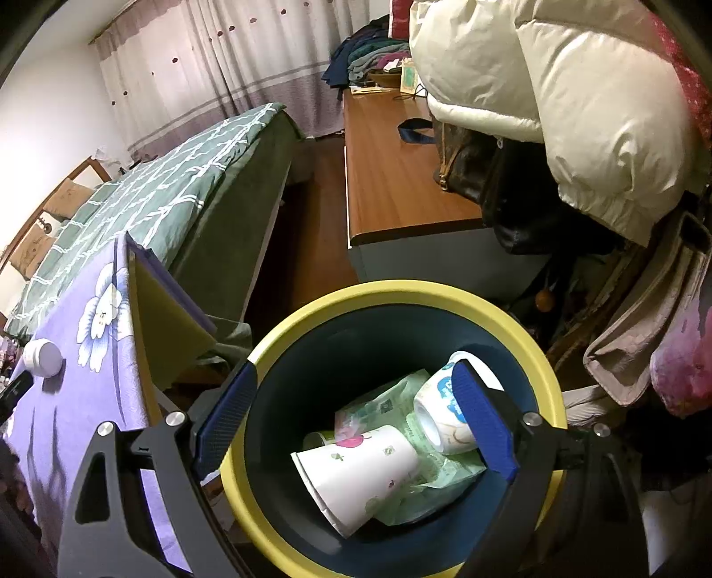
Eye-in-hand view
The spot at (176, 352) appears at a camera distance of nineteen inches.
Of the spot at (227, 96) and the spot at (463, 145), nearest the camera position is the spot at (463, 145).
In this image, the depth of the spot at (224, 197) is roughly thirty-four inches.
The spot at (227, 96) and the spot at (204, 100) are ten inches apart.
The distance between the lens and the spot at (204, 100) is seventy-nine inches.
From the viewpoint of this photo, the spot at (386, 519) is seven inches away.
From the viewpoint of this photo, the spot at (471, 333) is eight inches away.
